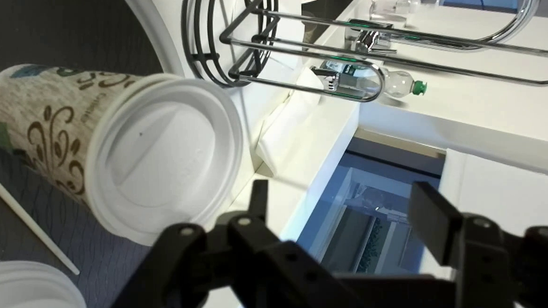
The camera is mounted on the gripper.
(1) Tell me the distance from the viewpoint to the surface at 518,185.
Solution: 68.1 cm
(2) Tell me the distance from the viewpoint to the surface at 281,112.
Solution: 61.5 cm
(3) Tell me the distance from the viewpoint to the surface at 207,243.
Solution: 11.5 cm
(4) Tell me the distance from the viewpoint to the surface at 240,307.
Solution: 46.4 cm
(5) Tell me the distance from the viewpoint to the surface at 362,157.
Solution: 87.4 cm
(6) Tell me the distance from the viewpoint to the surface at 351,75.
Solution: 73.2 cm
